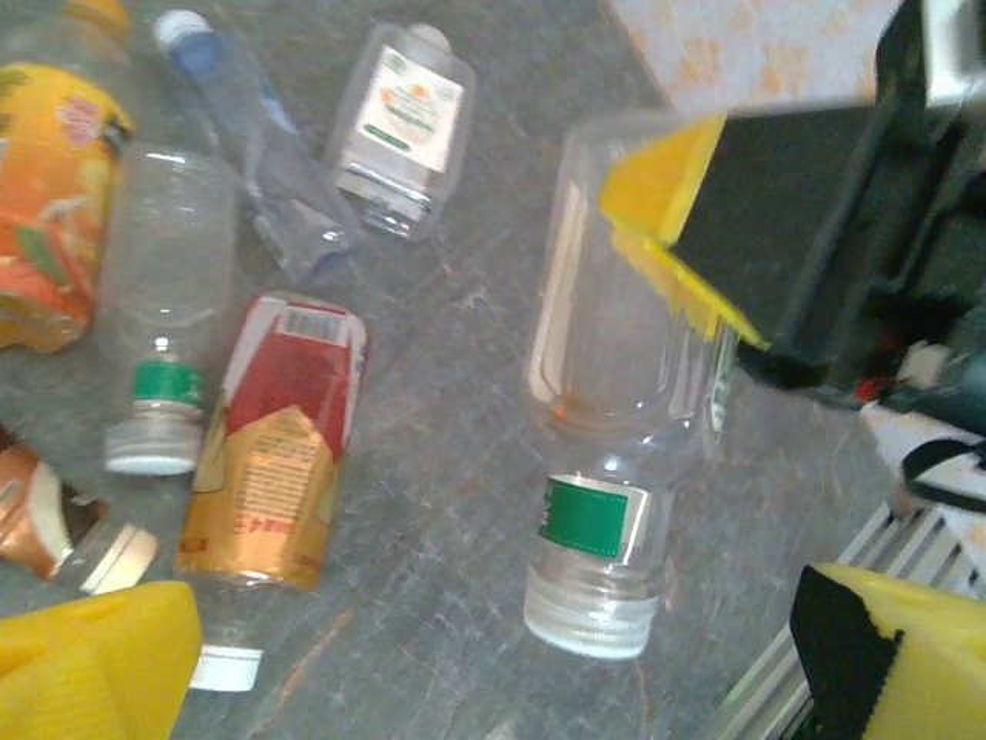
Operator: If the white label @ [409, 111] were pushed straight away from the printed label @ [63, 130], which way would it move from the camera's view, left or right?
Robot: right
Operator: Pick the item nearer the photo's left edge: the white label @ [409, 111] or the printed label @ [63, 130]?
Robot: the printed label
